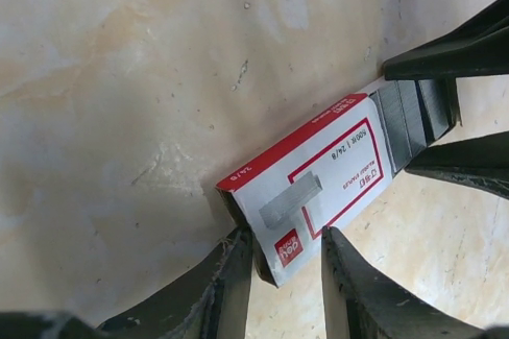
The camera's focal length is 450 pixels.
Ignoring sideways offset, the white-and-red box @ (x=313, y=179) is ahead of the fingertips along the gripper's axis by 1.8 cm.
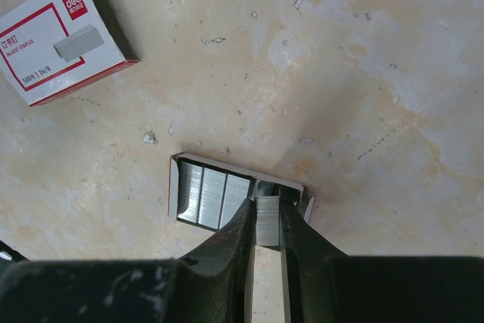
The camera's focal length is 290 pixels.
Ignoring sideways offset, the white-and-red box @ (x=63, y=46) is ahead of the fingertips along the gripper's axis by 4.6 cm.
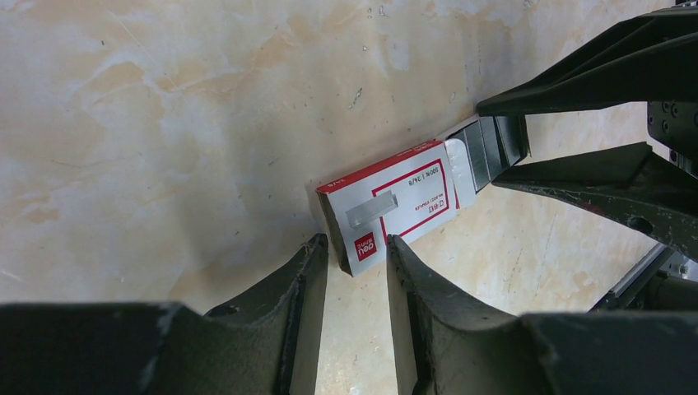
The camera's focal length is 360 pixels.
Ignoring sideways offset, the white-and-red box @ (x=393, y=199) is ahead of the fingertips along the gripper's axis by 1.9 cm.
